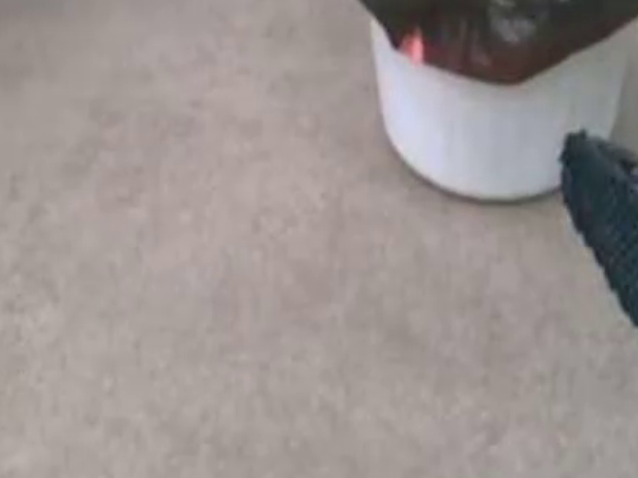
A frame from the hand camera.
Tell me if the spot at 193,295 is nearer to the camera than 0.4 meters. No.
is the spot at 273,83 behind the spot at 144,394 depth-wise Yes.
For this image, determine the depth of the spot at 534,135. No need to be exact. 0.64 meters.
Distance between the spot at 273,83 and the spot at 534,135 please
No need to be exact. 0.28 meters.
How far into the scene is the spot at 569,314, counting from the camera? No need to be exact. 0.59 meters.
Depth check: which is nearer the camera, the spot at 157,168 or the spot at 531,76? The spot at 531,76.
